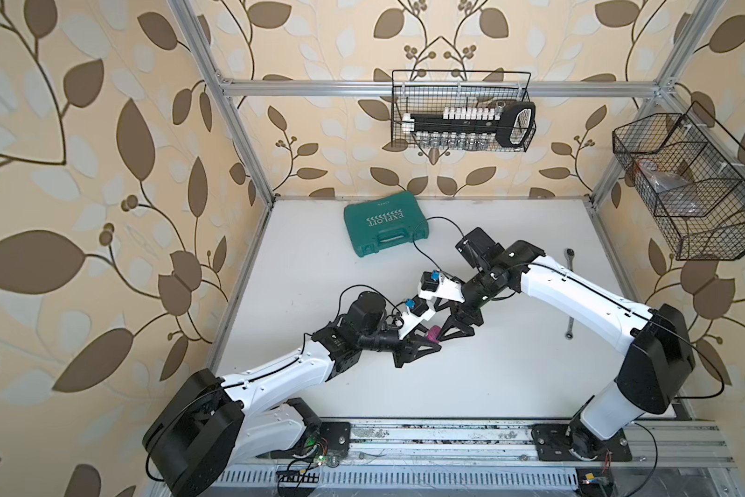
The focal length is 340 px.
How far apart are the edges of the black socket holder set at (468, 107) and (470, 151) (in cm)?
11.5
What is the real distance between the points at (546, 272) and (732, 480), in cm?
64.7
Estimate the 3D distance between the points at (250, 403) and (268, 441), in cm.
15.2
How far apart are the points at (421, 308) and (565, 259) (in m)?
0.606
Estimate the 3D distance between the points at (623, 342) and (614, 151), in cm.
63.2
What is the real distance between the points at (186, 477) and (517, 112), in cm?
88.6
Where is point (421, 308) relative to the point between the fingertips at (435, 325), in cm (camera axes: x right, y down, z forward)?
-3.4, -5.4, -7.9
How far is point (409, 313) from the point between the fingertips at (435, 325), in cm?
10.4
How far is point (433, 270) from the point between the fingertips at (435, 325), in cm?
15.3
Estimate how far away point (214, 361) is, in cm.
91.7
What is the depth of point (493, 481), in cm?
70.3
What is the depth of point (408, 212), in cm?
114.2
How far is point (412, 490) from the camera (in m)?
0.692
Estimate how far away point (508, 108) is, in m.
0.824
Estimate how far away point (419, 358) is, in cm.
72.9
